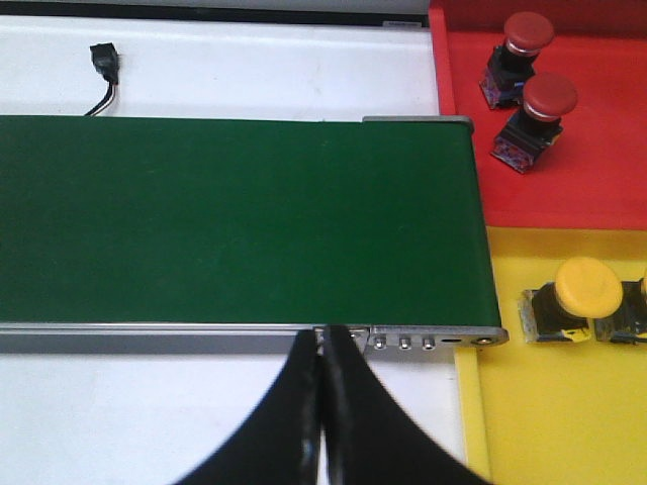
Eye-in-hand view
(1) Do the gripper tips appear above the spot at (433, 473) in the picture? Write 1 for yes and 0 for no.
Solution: 1
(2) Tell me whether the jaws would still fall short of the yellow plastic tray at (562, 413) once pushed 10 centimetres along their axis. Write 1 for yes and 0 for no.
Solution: 1
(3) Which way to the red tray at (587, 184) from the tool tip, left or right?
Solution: right
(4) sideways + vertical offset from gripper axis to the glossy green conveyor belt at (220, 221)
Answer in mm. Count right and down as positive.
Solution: [-68, 35]
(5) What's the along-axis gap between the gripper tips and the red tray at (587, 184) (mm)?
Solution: 307
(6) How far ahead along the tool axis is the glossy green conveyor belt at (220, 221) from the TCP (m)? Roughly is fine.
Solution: 0.20
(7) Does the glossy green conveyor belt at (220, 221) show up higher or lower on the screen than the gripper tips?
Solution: higher
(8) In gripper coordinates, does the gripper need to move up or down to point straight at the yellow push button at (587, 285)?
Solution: down
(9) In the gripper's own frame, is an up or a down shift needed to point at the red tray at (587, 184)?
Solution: down
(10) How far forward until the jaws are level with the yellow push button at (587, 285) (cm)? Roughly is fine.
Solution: 17
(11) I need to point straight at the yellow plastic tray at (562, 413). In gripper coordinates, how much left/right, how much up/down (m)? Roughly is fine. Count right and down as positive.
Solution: [0.16, 0.16]
